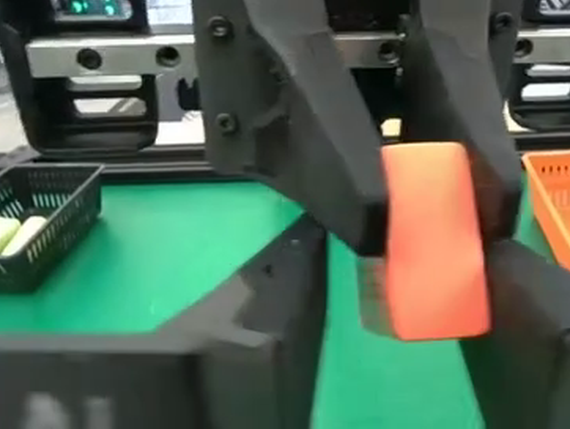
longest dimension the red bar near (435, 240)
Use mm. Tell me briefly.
I'd say 31 mm.
